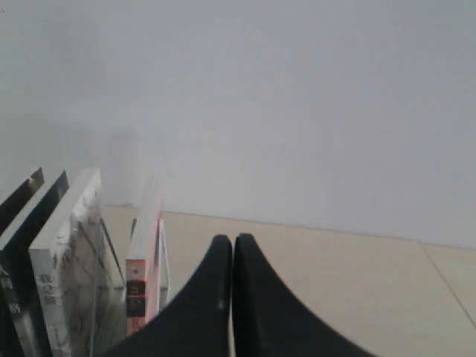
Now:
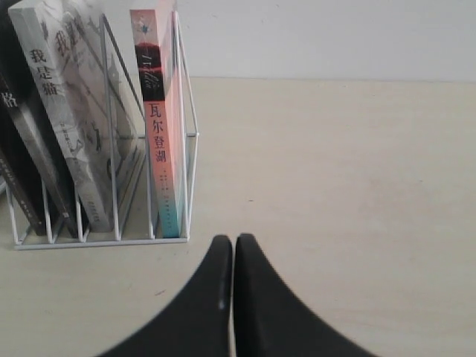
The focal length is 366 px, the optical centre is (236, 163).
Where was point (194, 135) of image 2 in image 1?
[166, 289]
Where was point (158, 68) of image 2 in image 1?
[143, 295]
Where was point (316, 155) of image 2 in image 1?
hidden
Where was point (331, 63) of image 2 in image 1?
[295, 214]
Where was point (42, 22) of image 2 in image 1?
[54, 256]
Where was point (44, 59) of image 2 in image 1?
[50, 281]
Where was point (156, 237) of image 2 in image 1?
out of view
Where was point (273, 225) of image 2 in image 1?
out of view
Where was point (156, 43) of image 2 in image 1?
[143, 279]
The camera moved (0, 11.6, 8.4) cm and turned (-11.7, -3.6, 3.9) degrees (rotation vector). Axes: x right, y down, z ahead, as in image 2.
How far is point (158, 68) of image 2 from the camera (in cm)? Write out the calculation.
In image 1: (143, 295)
Lens distortion: small
Corrected for the turn = (143, 295) rotated by (11.7, 3.6, -3.9) degrees = (177, 219)
Parallax in y = 219 − 68 = 151 px
Pixels from centre = 219 − 163 = 56 px
Depth = (focal length × move down − pixels from centre × move ahead) / parallax = (366 × 11.6 − 56 × 8.4) / 151 = (4245.6 − 470.4) / 151 = 3775.2 / 151 = 25.0 cm
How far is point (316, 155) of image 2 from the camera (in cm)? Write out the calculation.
In image 1: hidden, so can't triangulate
Depth ≈ 46.8 cm
